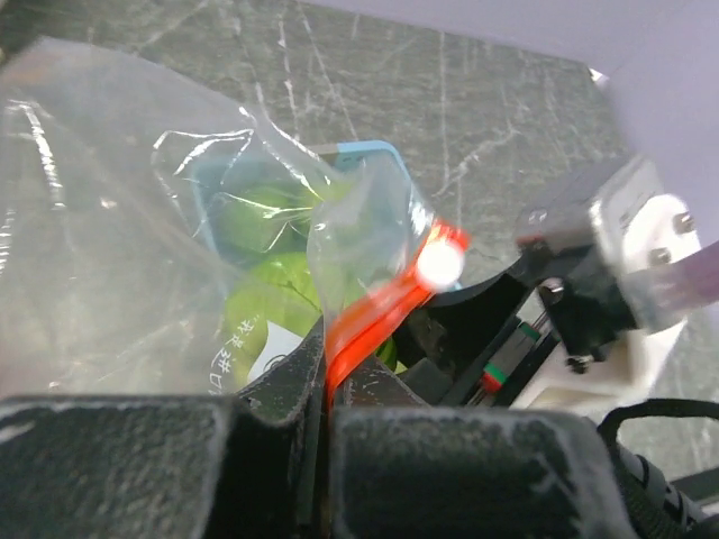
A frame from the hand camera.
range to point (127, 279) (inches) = 15.9
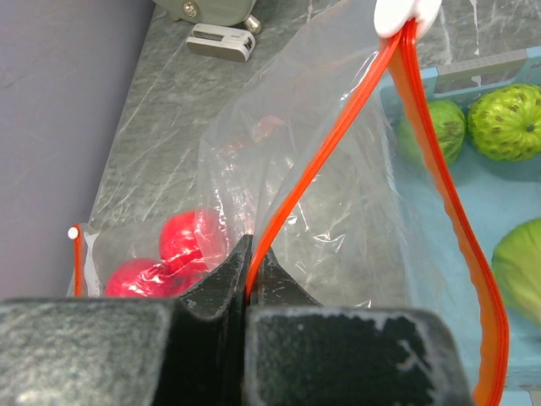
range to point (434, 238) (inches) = 13.8
